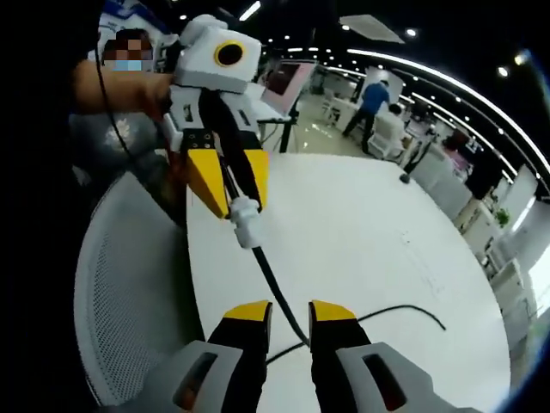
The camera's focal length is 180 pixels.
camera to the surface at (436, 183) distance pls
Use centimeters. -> 82.0 cm
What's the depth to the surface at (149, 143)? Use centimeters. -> 51.5 cm
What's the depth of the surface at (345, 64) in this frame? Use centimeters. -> 415.7 cm
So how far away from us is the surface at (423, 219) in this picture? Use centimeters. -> 62.1 cm
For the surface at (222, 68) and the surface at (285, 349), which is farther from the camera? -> The surface at (285, 349)
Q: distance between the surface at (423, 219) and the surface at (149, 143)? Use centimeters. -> 115.8 cm
